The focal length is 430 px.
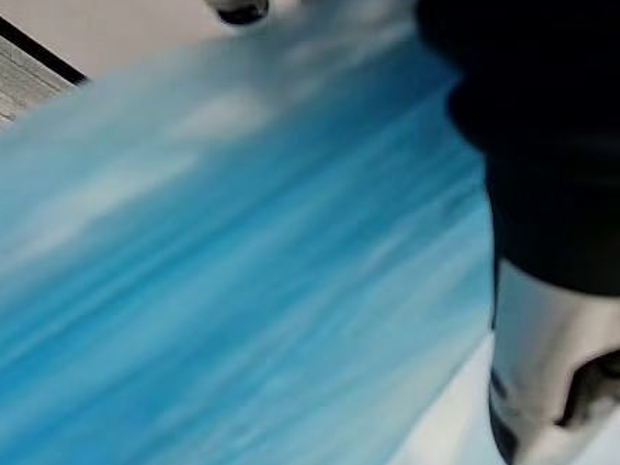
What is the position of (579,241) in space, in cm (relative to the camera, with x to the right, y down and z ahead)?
(4.2, 0.1, 6.2)

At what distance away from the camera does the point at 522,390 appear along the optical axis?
9.4 centimetres

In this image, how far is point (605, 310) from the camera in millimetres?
69

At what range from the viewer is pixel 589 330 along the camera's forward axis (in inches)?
2.88

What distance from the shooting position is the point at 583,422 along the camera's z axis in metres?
0.09

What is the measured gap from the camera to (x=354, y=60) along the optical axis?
0.14 metres

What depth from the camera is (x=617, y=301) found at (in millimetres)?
67

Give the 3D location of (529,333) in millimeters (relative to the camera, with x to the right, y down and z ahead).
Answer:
(44, 20, 82)

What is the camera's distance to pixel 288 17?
0.459ft

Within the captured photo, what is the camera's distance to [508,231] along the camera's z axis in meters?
0.07

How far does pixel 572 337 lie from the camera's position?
76 mm

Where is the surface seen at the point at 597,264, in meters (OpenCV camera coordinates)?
(0.046, 0.005, 0.063)
